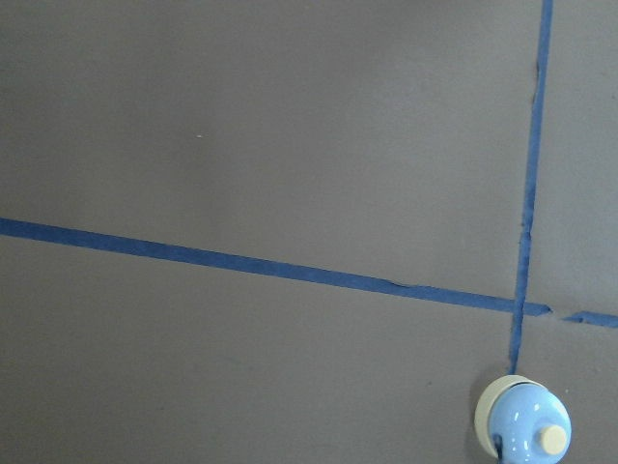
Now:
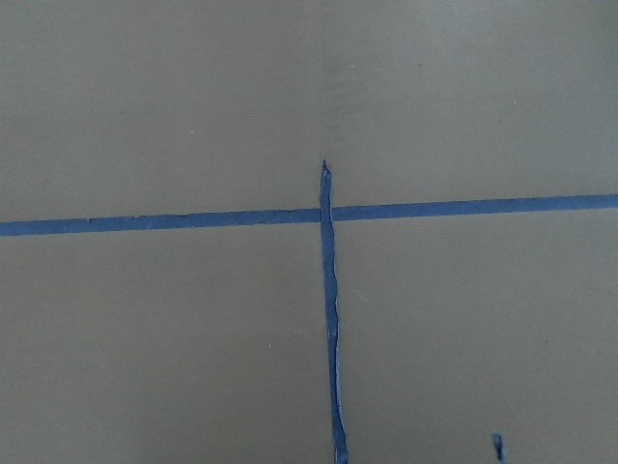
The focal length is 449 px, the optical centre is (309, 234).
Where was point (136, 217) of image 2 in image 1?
out of view
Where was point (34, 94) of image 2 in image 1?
out of view
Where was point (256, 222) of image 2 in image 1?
out of view
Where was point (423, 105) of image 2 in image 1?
[95, 113]
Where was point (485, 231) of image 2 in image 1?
[127, 275]
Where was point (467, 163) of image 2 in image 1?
[130, 194]
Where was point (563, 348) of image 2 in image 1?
[181, 420]
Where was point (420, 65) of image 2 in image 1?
[106, 64]
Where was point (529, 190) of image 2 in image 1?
[195, 240]
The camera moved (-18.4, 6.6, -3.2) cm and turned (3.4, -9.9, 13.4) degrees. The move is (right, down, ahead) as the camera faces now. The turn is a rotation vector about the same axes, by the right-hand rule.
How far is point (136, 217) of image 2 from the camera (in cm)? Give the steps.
Match in image 1: out of view, so can't triangulate
Depth by eye ≈ 32.1 cm
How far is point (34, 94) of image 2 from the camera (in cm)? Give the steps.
Match in image 1: out of view, so can't triangulate
Depth by eye ≈ 32.9 cm
